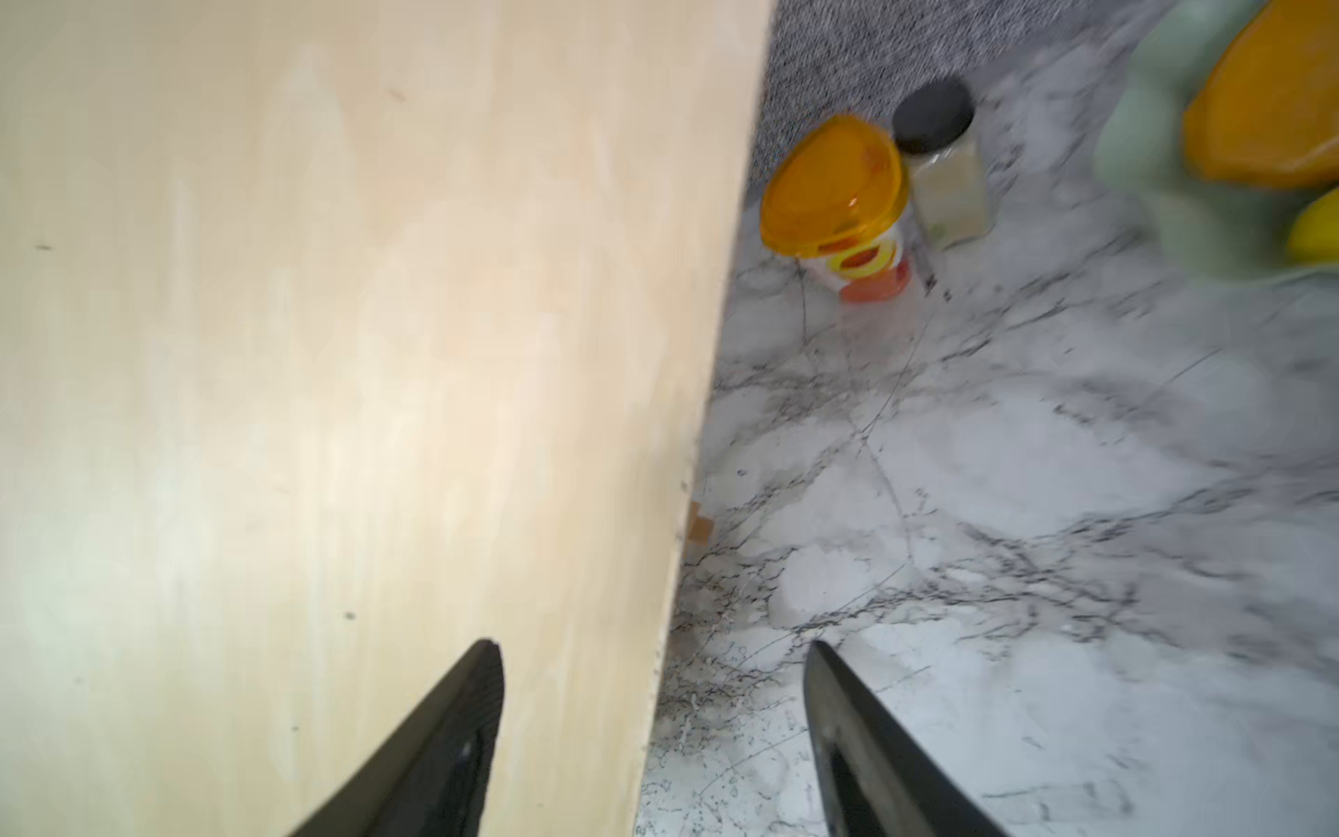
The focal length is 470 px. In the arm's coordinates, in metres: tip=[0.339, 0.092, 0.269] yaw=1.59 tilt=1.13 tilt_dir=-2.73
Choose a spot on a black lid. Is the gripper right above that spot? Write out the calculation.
Black lid: pixel (934, 116)
Spot straight below the gripper: (932, 693)
Gap right in the picture ≈ 0.097 m
Gap up in the picture ≈ 0.283 m
Picture right, in the arm's axes = (cos(yaw), sin(yaw)) = (cos(1.59), sin(1.59)) = (-0.019, 1.000)
Picture up, in the arm's axes = (-sin(yaw), cos(yaw)) = (-1.000, -0.019)
Move = gap right * picture right + gap up * picture up = 0.097 * (-0.019, 1.000) + 0.283 * (-1.000, -0.019) = (-0.285, 0.092) m
New position = tip + move = (0.339, 0.092) + (-0.285, 0.092) = (0.054, 0.184) m
Length of the move = sqrt((-0.285)^2 + 0.092^2) = 0.299 m
Lined up (within 0.02 m)? 0.299 >= 0.02, so no
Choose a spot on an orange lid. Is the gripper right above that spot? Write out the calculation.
Orange lid: pixel (834, 190)
Spot straight below the gripper: (932, 693)
Gap right in the picture ≈ 0.034 m, ignoring height (the point only appears left of the landing spot because of the viewpoint)
Gap up in the picture ≈ 0.264 m
Picture right, in the arm's axes = (cos(yaw), sin(yaw)) = (cos(1.59), sin(1.59)) = (-0.019, 1.000)
Picture up, in the arm's axes = (-sin(yaw), cos(yaw)) = (-1.000, -0.019)
Move = gap right * picture right + gap up * picture up = 0.034 * (-0.019, 1.000) + 0.264 * (-1.000, -0.019) = (-0.265, 0.029) m
New position = tip + move = (0.339, 0.092) + (-0.265, 0.029) = (0.074, 0.121) m
Length of the move = sqrt((-0.265)^2 + 0.029^2) = 0.267 m
Lined up (within 0.02 m)? 0.267 >= 0.02, so no
